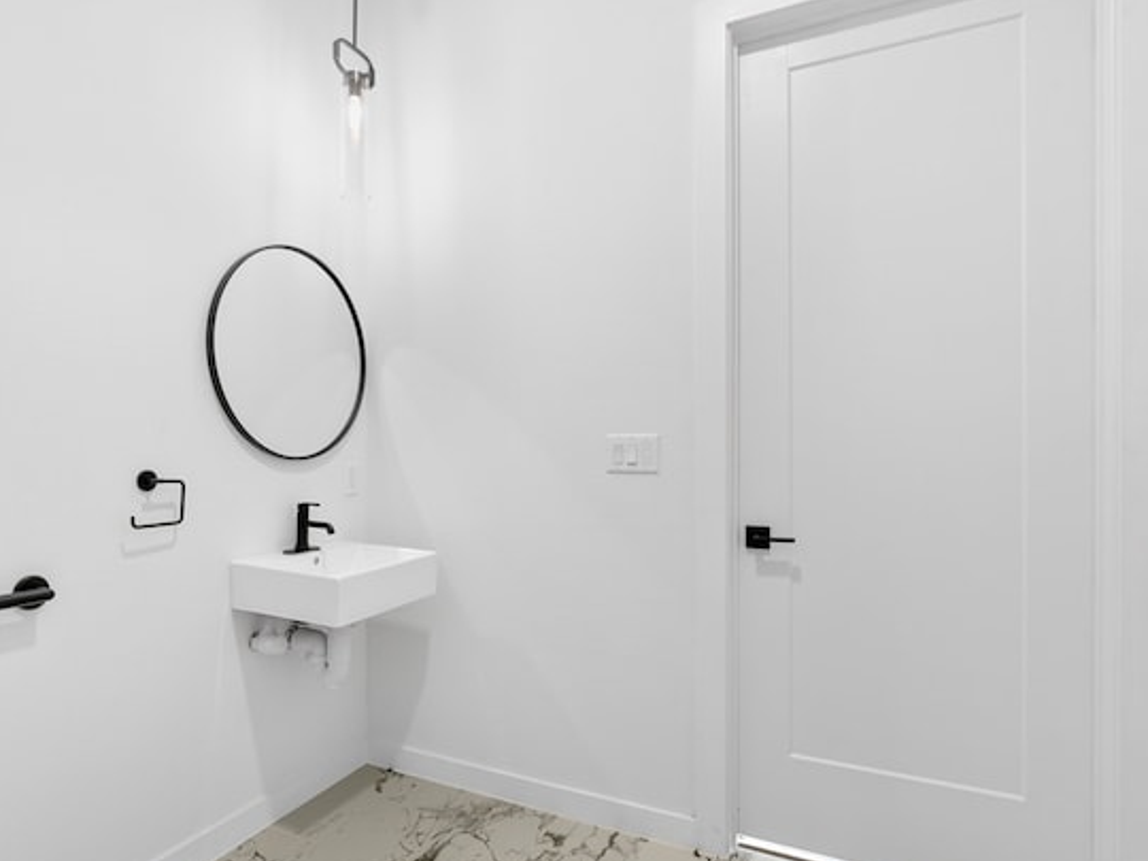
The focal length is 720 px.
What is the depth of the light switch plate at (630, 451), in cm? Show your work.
Edge pixels: (607, 453), (660, 453)
True size ~ 14.6 cm
Size in the image = 660 - 607 = 53 px
Depth = focal length * true size / size in the image = 720 * 14.6 / 53 = 198.3 cm
